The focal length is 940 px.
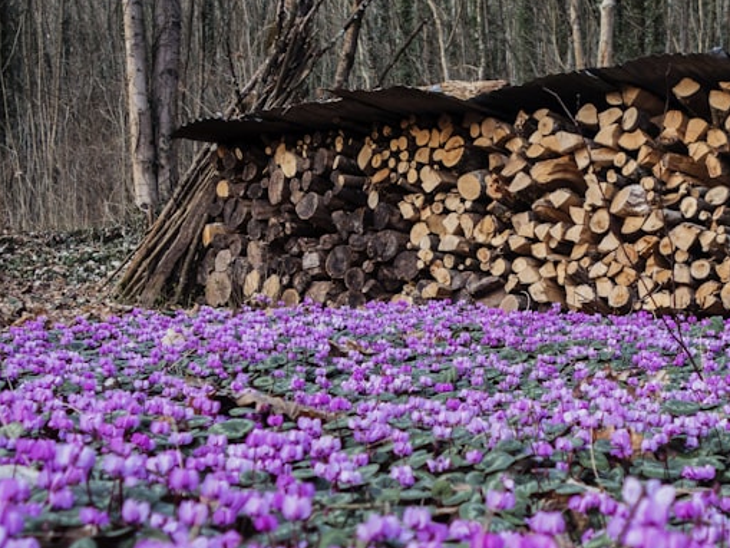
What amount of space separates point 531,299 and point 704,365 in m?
3.59

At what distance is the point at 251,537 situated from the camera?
204 centimetres

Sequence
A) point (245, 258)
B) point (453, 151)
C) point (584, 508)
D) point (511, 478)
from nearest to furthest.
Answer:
point (584, 508) → point (511, 478) → point (453, 151) → point (245, 258)

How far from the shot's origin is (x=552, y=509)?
2.20m

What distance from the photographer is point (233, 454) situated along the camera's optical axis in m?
2.49

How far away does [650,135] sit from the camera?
6.97m

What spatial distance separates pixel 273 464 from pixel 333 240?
6.51m

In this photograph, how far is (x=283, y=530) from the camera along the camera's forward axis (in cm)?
208

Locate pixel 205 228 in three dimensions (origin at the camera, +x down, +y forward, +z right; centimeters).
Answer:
(-43, 984, -156)

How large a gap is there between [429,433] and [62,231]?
1490cm

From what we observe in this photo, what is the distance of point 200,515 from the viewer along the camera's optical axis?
174cm

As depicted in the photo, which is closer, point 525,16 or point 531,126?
point 531,126

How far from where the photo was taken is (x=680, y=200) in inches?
271

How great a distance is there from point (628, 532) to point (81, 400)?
2.65 meters

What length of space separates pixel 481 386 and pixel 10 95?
2085 centimetres

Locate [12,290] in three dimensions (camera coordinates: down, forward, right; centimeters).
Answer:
(19, 941, -327)

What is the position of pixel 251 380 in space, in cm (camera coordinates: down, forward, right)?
(48, 425, -49)

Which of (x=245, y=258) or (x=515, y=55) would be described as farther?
(x=515, y=55)

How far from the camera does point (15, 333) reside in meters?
5.57

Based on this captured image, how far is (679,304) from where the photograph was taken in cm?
674

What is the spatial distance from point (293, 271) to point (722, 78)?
14.3 feet

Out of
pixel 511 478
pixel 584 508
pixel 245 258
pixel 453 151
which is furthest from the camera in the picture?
pixel 245 258

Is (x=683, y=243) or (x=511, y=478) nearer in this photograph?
(x=511, y=478)
